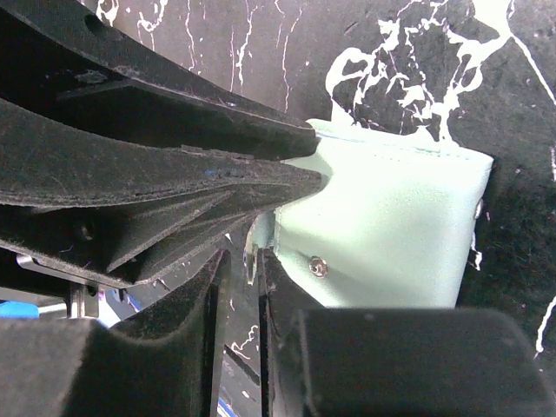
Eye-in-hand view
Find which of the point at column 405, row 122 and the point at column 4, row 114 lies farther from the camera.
Of the point at column 405, row 122 and the point at column 4, row 114, the one with the larger depth is the point at column 405, row 122.
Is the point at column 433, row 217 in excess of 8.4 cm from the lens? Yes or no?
Yes
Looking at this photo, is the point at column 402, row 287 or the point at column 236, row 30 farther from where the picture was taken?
Looking at the point at column 402, row 287 and the point at column 236, row 30, the one further back is the point at column 236, row 30.
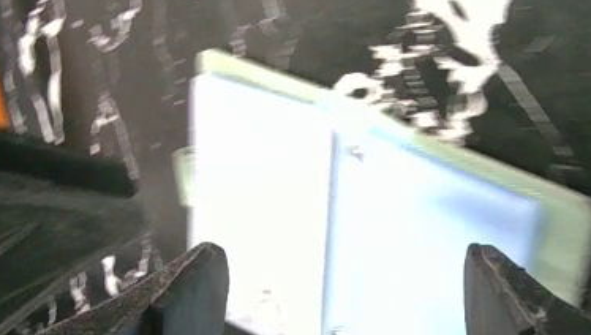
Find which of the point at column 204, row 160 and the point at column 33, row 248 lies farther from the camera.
Of the point at column 204, row 160 and the point at column 33, row 248, the one with the larger depth is the point at column 204, row 160.
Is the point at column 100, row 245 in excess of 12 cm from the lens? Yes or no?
Yes
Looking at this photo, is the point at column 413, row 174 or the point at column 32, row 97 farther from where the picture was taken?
Looking at the point at column 413, row 174 and the point at column 32, row 97, the one further back is the point at column 32, row 97.
